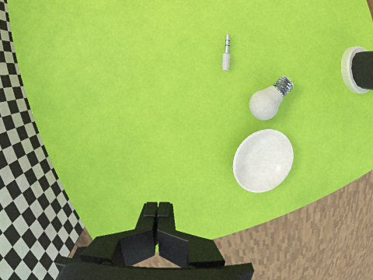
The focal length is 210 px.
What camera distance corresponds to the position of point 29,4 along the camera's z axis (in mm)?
236

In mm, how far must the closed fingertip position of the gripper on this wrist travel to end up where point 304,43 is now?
339

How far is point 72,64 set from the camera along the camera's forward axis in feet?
0.901

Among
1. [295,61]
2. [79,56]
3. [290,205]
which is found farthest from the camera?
[290,205]

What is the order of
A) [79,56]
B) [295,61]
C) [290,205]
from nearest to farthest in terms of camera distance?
[79,56], [295,61], [290,205]

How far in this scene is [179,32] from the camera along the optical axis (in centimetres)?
27.5

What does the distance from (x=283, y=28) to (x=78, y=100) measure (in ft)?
1.130

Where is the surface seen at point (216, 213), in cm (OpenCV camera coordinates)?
(5.4, 13.1, 35.7)

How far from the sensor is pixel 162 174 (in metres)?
0.331

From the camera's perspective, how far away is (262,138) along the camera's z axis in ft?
1.046

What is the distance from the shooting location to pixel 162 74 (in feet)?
0.953

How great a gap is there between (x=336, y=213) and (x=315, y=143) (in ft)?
5.740

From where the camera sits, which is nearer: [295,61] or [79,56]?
[79,56]

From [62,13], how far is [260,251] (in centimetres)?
189.0

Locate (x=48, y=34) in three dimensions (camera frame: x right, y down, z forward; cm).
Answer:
(-22.0, -17.2, 25.7)

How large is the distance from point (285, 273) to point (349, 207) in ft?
2.937

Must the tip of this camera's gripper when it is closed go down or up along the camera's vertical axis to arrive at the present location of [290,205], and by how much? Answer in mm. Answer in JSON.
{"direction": "down", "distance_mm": 78}

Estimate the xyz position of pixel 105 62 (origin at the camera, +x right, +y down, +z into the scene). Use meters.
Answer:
(-0.117, -0.115, 0.279)

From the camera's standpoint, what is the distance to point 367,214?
1.560 m

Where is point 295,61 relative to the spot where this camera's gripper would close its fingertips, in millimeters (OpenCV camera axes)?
(195, -176, 166)

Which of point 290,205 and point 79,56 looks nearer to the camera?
point 79,56

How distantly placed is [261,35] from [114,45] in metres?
0.222

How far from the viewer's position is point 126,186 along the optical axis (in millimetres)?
333

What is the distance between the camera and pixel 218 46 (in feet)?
0.931

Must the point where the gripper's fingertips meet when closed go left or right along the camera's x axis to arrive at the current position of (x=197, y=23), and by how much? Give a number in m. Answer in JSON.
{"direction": "right", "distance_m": 0.035}

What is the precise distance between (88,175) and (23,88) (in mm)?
345
